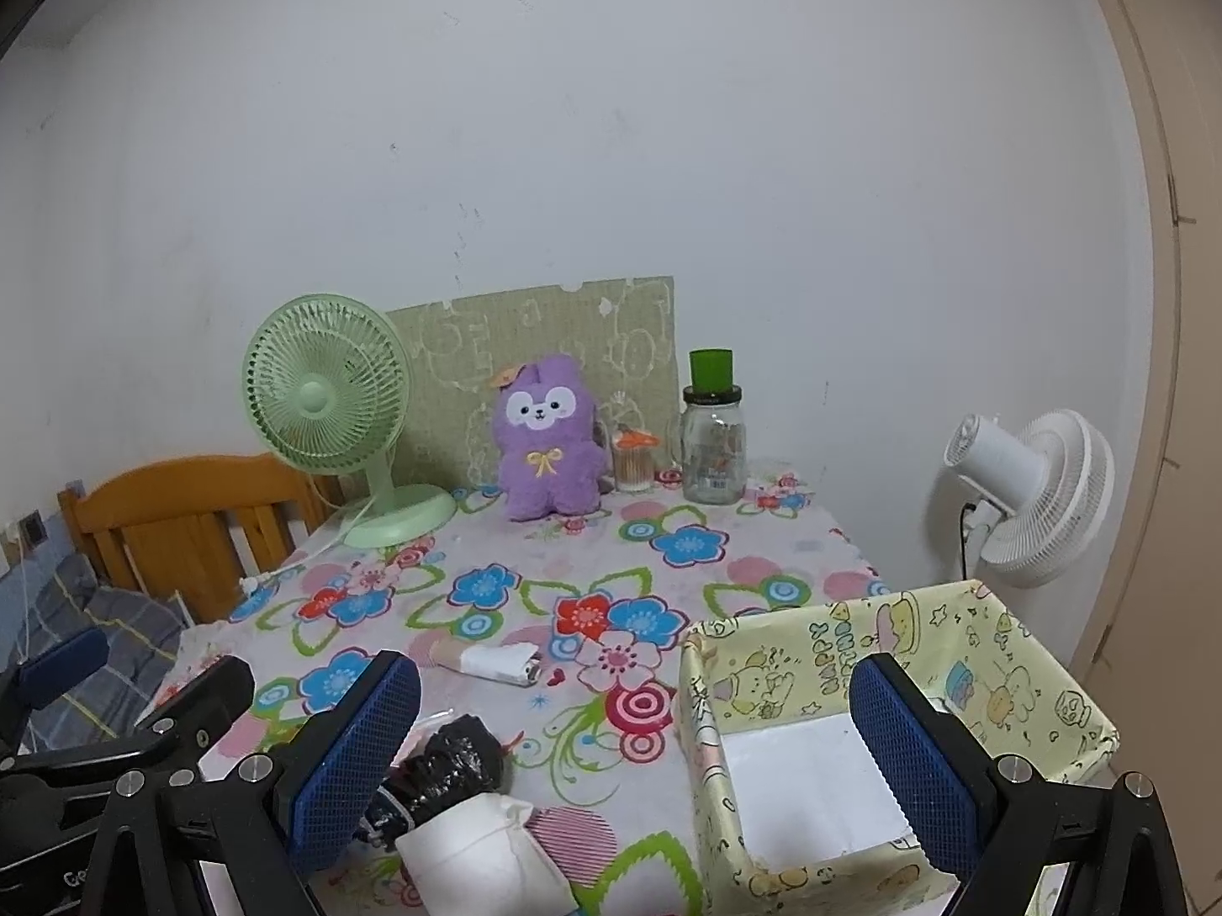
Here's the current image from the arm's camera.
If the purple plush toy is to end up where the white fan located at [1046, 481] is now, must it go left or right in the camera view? right
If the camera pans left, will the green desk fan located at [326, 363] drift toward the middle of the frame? yes
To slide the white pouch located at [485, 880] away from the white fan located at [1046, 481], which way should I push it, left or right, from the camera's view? left
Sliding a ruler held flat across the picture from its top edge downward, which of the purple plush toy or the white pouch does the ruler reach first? the purple plush toy
